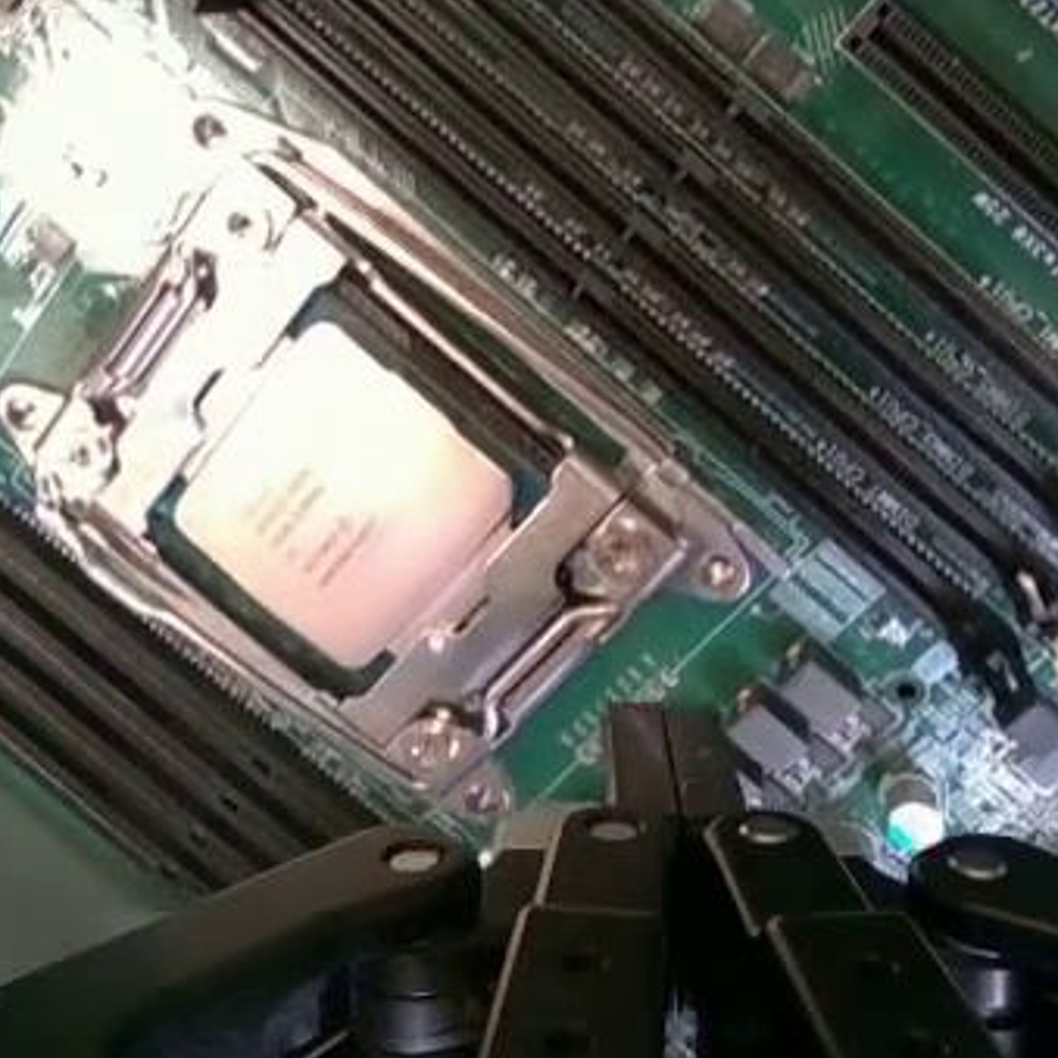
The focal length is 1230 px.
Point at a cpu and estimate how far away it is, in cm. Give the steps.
Position in the image: (329, 488)
Edges: (242, 415), (441, 586)
Size in the image = sqrt((441 - 242)^2 + (586 - 415)^2) = 262 px
Actual size ≈ 3.8 cm
Depth = focal length * actual size / size in the image = 1230 * 3.8 / 262 = 17.8 cm
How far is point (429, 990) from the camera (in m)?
0.10
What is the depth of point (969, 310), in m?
0.15
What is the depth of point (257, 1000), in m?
0.09
